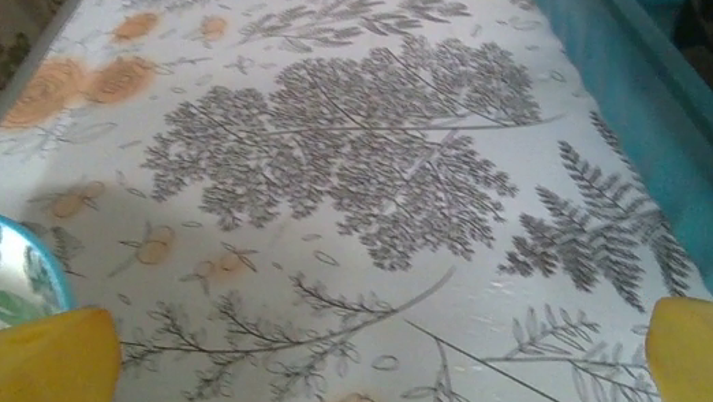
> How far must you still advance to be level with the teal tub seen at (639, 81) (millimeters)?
59 mm or so.
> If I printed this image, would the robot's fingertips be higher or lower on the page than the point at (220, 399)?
The robot's fingertips are higher in the image.
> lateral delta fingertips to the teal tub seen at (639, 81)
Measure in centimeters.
Roughly 6.7 cm right for the teal tub seen at (639, 81).
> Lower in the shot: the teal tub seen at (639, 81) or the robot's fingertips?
The robot's fingertips are lower in the shot.
